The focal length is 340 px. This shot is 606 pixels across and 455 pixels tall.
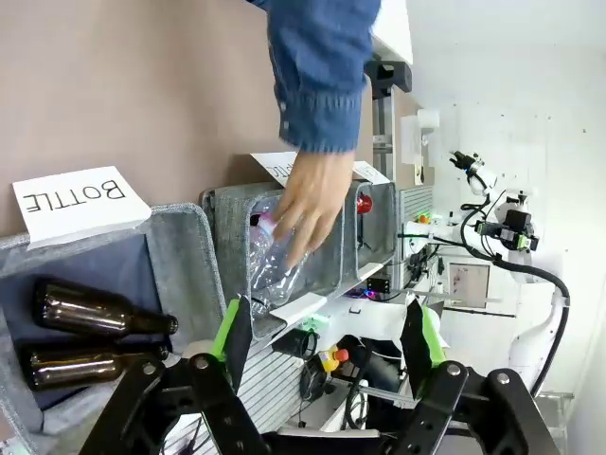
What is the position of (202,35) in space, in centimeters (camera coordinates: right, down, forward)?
(-16.6, -32.1, 44.0)

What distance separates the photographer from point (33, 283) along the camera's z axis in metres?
0.28

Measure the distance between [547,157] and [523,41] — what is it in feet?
2.89

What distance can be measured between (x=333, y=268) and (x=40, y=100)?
62.1 centimetres

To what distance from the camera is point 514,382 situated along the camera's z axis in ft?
0.29

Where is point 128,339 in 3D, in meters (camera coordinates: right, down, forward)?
(-0.232, 0.121, 0.383)

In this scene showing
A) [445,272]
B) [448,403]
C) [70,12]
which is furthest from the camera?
[445,272]

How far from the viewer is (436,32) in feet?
6.96

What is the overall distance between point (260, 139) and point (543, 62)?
2.42 m

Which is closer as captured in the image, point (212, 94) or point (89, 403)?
point (89, 403)

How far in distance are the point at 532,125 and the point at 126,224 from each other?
257.7cm

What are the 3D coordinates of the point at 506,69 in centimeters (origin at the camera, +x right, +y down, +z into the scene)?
(141.6, -126.2, 195.8)

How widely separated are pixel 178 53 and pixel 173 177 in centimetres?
18.1

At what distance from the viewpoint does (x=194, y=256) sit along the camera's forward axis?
40.3 centimetres

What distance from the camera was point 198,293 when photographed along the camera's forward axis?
0.42m

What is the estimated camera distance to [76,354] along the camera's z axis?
1.007 ft

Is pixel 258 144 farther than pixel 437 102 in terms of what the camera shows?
No

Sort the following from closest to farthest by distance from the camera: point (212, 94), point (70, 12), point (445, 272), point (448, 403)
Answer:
point (448, 403) < point (70, 12) < point (212, 94) < point (445, 272)

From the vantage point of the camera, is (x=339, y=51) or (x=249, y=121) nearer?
(x=339, y=51)

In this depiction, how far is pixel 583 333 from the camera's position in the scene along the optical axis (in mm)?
2051

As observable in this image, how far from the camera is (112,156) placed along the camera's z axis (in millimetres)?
349

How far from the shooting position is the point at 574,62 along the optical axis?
1.67m

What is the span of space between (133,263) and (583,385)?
321.2 cm
